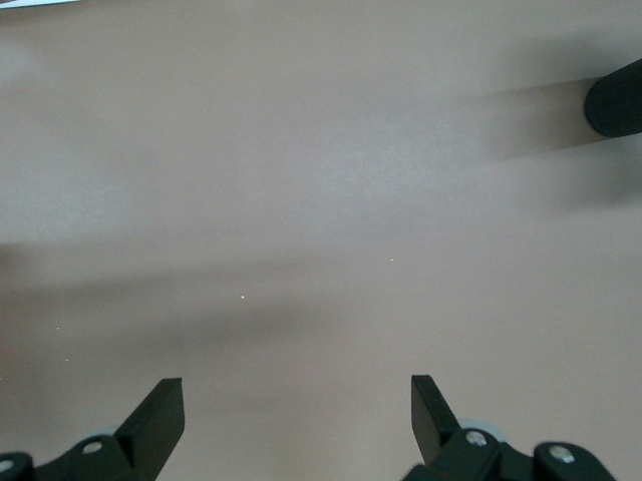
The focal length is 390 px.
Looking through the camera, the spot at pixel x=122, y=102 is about 600 mm away.
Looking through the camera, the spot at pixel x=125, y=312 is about 631 mm away.
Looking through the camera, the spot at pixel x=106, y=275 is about 626 mm away.
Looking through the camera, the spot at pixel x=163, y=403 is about 133 mm away.
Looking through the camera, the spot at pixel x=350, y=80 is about 590 mm away.
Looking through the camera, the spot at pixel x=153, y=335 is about 634 mm away.
